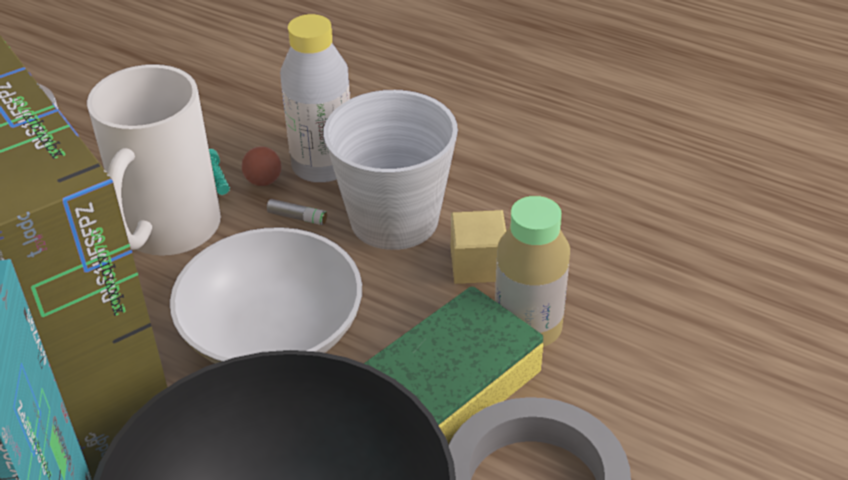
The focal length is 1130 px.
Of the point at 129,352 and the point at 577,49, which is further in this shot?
the point at 577,49

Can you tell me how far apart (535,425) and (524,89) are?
0.362 metres

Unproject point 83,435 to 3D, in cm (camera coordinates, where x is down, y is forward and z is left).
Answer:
(10.9, 62.7, 18.9)

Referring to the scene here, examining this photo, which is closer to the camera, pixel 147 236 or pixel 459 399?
pixel 459 399

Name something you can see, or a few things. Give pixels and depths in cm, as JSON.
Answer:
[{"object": "ball", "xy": [261, 166], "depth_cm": 83.4}]

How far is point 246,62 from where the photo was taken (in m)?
0.976

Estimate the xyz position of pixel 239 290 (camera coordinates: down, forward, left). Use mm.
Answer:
(34, 764, 125)

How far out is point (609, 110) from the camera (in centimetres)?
91.8

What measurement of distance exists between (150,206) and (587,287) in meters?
0.303

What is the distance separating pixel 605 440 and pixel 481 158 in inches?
11.61

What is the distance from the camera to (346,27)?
1.014m

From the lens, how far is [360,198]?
2.510 feet

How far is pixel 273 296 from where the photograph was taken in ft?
2.506

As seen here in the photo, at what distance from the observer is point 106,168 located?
30.11 inches

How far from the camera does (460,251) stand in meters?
0.753

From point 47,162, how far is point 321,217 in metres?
0.287

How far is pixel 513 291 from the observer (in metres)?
0.701

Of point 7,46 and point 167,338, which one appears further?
point 167,338
